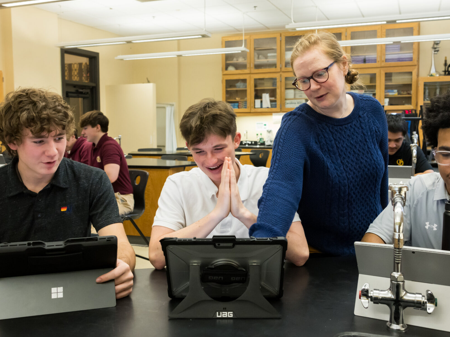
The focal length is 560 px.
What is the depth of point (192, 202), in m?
1.83
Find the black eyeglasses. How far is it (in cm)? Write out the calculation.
Pixel: (314, 76)
Edges: (295, 87), (337, 61)
Size in the image = √((337 − 295)² + (87 − 61)²) = 49 px
True size ≈ 13.9 cm
Distance = focal length × true size / size in the image = 560 × 13.9 / 49 = 158.9 cm
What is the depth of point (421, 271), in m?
1.20
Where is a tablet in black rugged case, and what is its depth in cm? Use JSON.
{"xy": [52, 257], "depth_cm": 129.5}
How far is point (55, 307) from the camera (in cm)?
130.5
